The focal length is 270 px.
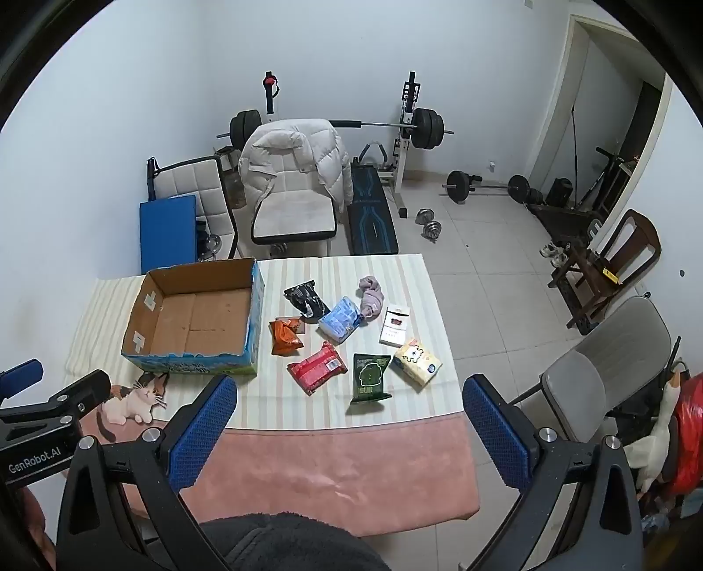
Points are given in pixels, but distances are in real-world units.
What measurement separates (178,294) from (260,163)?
93.5 centimetres

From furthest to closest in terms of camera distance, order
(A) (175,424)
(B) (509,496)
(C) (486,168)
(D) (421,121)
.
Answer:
(C) (486,168), (D) (421,121), (B) (509,496), (A) (175,424)

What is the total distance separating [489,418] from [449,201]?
241.7 centimetres

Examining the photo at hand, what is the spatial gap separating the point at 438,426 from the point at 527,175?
9.544 ft

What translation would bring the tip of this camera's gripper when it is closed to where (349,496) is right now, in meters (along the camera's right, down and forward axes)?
(-0.002, 0.343, 0.283)

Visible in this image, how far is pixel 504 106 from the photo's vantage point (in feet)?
5.43

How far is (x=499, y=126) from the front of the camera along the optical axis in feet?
6.01

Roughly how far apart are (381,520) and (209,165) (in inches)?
53.49

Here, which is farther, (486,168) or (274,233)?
(486,168)

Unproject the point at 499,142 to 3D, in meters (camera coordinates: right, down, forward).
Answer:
(1.436, -1.484, 1.976)

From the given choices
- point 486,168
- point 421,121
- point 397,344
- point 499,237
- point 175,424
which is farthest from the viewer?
point 486,168

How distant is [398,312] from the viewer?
644mm

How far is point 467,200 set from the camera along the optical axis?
221.9cm

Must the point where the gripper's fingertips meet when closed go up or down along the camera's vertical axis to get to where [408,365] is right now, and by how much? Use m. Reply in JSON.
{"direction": "down", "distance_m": 0.103}

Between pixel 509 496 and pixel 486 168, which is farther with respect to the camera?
pixel 486 168

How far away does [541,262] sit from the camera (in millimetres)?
1800

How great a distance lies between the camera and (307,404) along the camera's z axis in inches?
20.54

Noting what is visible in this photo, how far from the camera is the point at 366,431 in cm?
49.3

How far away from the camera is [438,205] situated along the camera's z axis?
2.12 meters

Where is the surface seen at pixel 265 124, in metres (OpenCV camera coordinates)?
(-0.448, -0.921, 1.177)

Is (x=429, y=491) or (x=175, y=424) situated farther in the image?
(x=429, y=491)

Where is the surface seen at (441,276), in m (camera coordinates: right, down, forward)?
(0.589, -0.136, 1.665)

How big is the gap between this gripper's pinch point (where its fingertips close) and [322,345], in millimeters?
484

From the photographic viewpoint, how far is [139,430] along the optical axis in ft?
1.43

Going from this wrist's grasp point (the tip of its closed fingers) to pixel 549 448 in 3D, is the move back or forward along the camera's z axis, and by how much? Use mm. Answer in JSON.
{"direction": "back", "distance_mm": 71}

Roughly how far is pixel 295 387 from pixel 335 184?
1154mm

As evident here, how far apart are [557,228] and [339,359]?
8.741 ft
